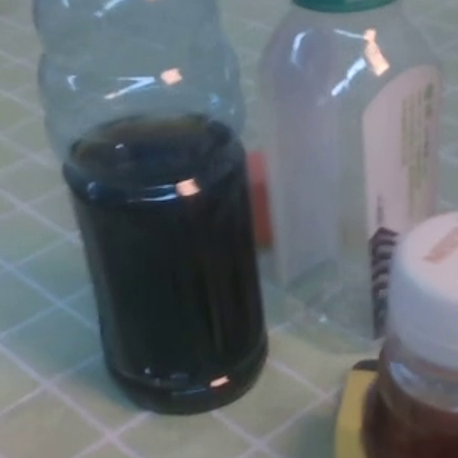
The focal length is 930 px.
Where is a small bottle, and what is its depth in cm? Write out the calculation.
Location: (352, 74)
Edges: (267, 153), (437, 153)
Apparent span = 437 − 267 = 170 px
True span ≈ 6.7 cm
Distance = focal length × true span ÷ apparent span = 930 × 6.7 ÷ 170 = 36.7 cm
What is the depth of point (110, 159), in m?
0.324
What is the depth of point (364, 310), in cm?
39.8
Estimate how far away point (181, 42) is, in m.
0.313
